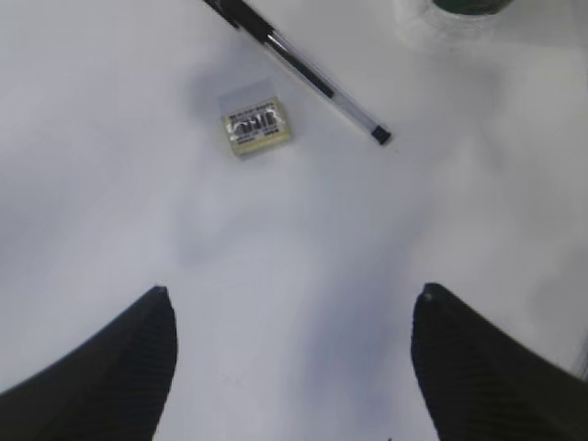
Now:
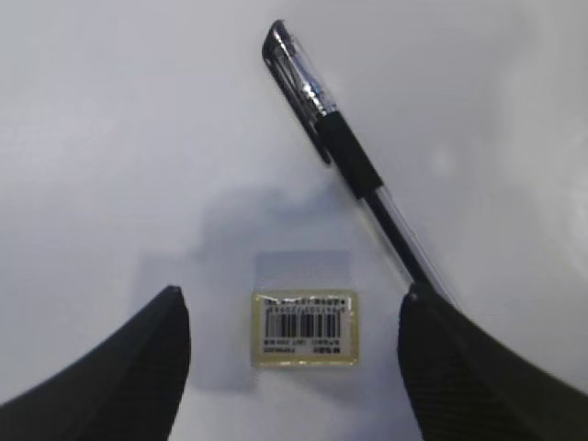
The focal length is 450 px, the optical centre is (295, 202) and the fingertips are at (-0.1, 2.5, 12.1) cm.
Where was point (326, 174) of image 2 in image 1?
[239, 35]
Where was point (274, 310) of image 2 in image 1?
[235, 121]
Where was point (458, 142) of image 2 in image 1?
out of view
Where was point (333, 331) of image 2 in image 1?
[271, 121]
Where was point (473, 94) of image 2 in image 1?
out of view
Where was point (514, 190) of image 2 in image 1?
out of view
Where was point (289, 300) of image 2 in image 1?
[242, 113]
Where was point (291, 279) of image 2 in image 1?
[239, 102]
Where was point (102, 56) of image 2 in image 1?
out of view
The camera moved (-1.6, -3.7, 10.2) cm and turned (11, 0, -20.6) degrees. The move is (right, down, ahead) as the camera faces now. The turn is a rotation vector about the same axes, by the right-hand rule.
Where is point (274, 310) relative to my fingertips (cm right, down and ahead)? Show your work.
Match in image 1: (235, 121)
Lens distortion: small
Corrected for the turn = (235, 121) rotated by (-11, 0, 20.6) degrees = (253, 191)
Shift in y = 191 - 310 = -119 px
Pixels from centre = 191 - 202 = -11 px
Depth = (focal length * move down - pixels from centre * move ahead) / shift = (450 * (-3.7) - (-11) * 10.2) / (-119) = (-1665 - (-112.2)) / (-119) = -1552.8 / (-119) = 13.0 cm
Right of the camera = (x - centre x) * depth / focal length = (274 - 295) * 13.0 / 450 = -0.6 cm
Down from the camera = (y - centre y) * depth / focal length = (310 - 202) * 13.0 / 450 = 3.1 cm
Offset = (right, down, depth) - fingertips = (-0.6, 3.1, 13.0) - (-0.1, 2.5, 12.1) = (-0.5, 0.6, 0.9) cm
Would the fingertips close on that exact spot? maybe
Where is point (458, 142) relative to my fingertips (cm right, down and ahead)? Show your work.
Match in image 1: out of view, so can't triangulate
Depth ≈ 15.7 cm
Right of the camera = (x - centre x) * depth / focal length = (458 - 295) * 15.7 / 450 = 5.7 cm
Down from the camera = (y - centre y) * depth / focal length = (142 - 202) * 15.7 / 450 = -2.1 cm
Offset = (right, down, depth) - fingertips = (5.7, -2.1, 15.7) - (-0.1, 2.5, 12.1) = (5.8, -4.6, 3.6) cm
Would the fingertips close on that exact spot? no
